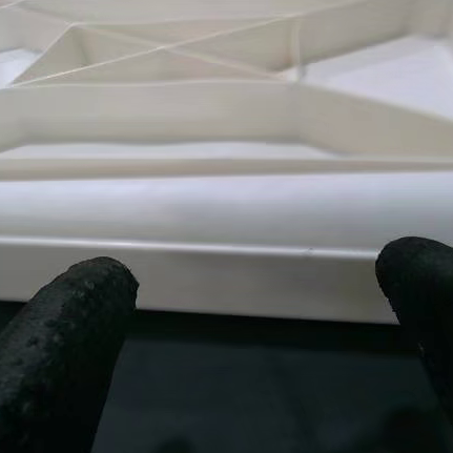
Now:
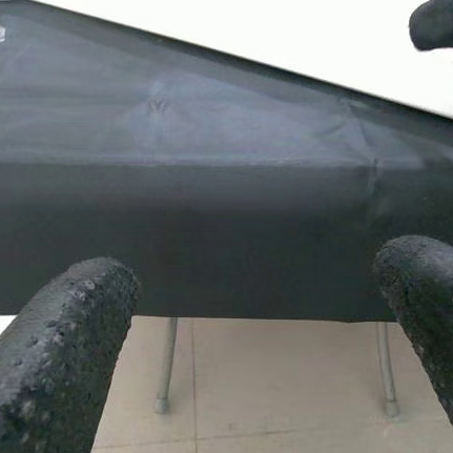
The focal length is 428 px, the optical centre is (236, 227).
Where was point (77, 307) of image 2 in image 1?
on the gripper
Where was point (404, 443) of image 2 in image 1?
out of view
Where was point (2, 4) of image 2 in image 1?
out of view
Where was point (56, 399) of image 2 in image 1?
on the gripper
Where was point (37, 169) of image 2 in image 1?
out of view
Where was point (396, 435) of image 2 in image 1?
out of view
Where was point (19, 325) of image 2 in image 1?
on the gripper
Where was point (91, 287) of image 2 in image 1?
on the gripper
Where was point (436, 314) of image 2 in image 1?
on the gripper
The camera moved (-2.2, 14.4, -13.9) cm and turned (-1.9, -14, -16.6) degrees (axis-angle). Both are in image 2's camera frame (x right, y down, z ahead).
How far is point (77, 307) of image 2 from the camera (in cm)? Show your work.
Match in image 1: it moves with the camera, so can't triangulate
Depth ≈ 7.4 cm
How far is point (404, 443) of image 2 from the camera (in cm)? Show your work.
Match in image 1: out of view, so can't triangulate
Depth ≈ 79.9 cm
